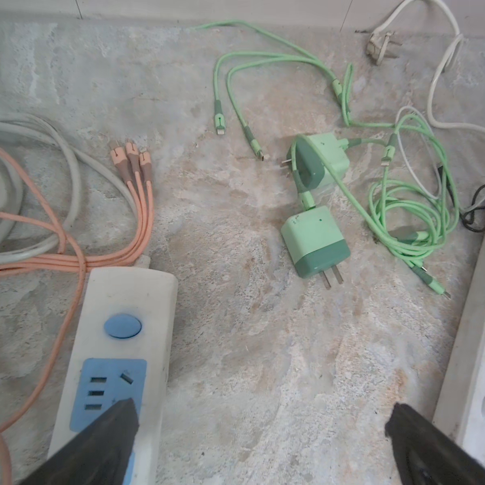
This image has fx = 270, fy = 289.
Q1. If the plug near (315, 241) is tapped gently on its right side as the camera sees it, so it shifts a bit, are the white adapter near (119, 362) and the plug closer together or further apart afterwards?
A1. Closer together

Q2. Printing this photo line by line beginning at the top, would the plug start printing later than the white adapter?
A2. No

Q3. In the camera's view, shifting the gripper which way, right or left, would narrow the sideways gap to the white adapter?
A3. Left

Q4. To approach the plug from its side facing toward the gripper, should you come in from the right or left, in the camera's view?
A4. Left

